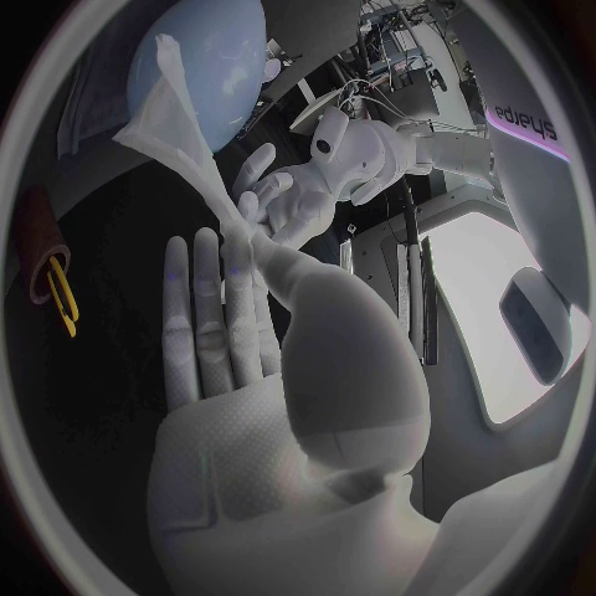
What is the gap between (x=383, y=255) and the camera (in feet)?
7.10

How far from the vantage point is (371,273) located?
208.8cm

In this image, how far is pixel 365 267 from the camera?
223.2 centimetres

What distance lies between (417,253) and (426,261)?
0.159ft

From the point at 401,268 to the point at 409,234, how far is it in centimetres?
12.9

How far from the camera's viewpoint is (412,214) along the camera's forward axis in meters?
0.55

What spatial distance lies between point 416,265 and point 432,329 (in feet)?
0.66

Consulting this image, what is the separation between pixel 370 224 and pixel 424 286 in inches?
103.17

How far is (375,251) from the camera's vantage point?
90.28 inches

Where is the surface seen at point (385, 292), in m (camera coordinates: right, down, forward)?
(1.096, -0.048, 1.800)

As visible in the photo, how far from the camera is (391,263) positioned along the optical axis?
77.71 inches

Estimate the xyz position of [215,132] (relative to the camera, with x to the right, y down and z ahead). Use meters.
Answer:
(-0.093, -0.157, 0.147)

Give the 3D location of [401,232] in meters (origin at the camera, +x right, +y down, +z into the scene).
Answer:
(1.686, -0.807, 2.195)

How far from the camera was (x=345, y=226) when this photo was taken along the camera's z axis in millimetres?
2752

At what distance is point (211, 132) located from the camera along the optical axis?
0.473 ft

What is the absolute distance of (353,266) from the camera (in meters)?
2.38
